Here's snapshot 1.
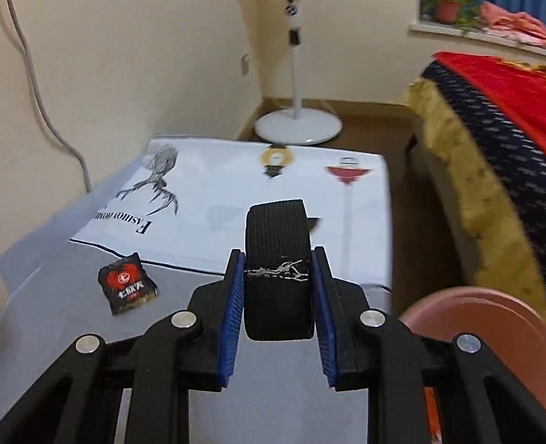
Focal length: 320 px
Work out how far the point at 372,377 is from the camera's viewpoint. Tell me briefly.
The point at 372,377 is at a depth of 6.9 centimetres.
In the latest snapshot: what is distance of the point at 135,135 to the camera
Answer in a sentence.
Relative to the camera, the point at 135,135 sits at a depth of 61.1 centimetres.
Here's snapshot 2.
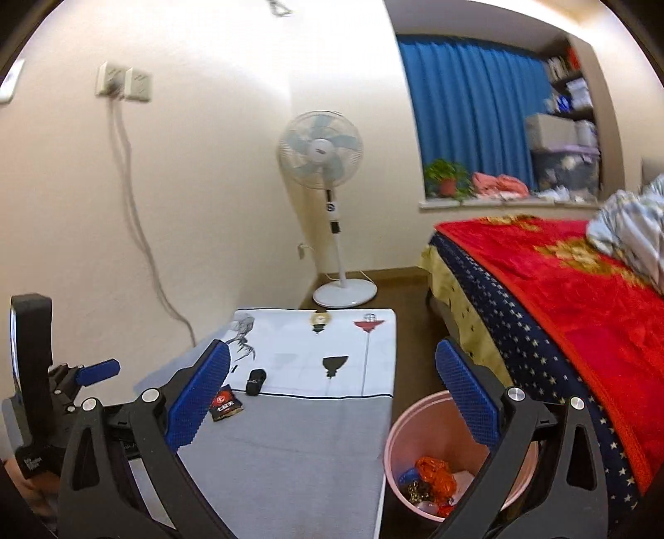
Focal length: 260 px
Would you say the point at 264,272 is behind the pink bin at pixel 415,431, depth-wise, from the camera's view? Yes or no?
yes
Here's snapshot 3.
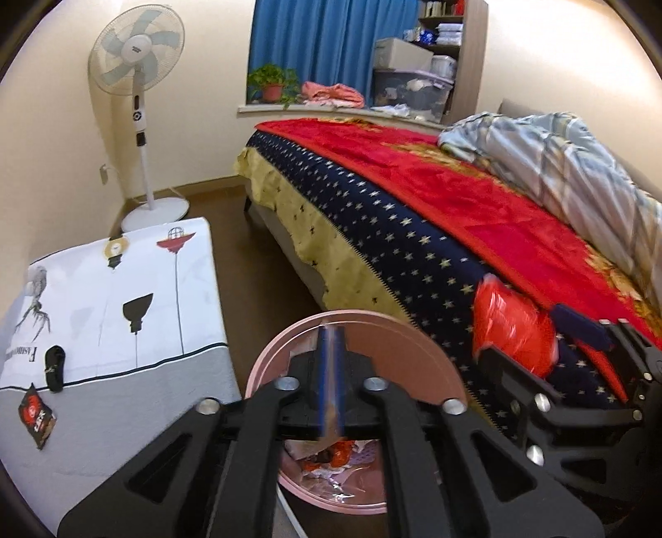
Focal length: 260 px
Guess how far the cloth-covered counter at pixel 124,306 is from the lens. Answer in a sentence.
Looking through the camera, the cloth-covered counter at pixel 124,306 is about 27.5 centimetres away.
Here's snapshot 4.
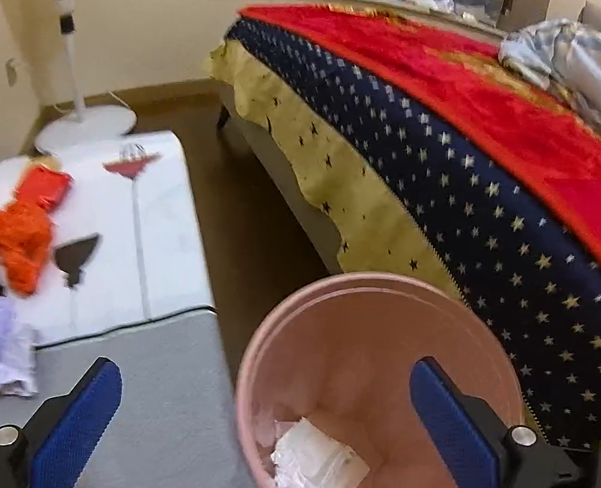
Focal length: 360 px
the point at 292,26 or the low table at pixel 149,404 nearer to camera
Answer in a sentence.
Comparing the point at 292,26 with the low table at pixel 149,404, the nearer to the camera is the low table at pixel 149,404.
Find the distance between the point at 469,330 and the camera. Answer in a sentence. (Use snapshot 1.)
From where the picture was taken, the point at 469,330 is about 36.1 centimetres away.
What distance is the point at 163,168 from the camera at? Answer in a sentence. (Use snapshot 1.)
Relative to the camera, the point at 163,168 sits at a depth of 60.8 centimetres.
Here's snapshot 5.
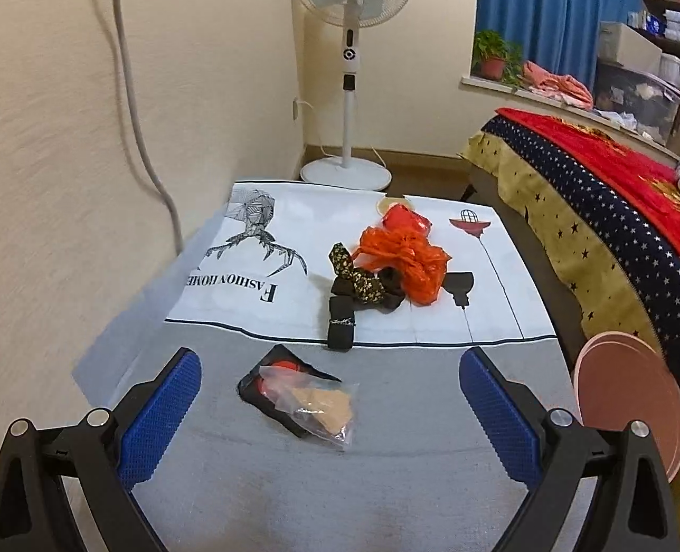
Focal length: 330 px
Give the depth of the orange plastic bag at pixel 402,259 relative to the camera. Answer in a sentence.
The range from the camera to the orange plastic bag at pixel 402,259 is 39.9 centimetres.
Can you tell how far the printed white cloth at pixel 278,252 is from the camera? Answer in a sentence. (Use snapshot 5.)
By my estimate, the printed white cloth at pixel 278,252 is 44.6 centimetres from the camera.
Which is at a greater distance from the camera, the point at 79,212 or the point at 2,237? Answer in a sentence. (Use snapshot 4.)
Between the point at 79,212 and the point at 2,237, the more distant from the lens is the point at 79,212.
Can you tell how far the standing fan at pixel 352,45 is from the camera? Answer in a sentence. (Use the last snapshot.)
The standing fan at pixel 352,45 sits 101.1 centimetres from the camera.
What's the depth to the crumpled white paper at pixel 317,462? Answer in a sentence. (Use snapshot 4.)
The depth of the crumpled white paper at pixel 317,462 is 43.1 centimetres.
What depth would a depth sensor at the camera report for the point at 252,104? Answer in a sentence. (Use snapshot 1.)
Along the camera's viewing axis, the point at 252,104 is 144.5 centimetres out.
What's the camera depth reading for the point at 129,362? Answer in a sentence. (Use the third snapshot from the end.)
The z-distance from the camera to the point at 129,362 is 21.5 centimetres.
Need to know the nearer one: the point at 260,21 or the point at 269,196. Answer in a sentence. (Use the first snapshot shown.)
Of the point at 260,21 and the point at 269,196, the one in front from the camera's view is the point at 269,196.
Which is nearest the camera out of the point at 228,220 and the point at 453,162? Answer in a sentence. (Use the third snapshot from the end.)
Between the point at 228,220 and the point at 453,162, the one closer to the camera is the point at 453,162.
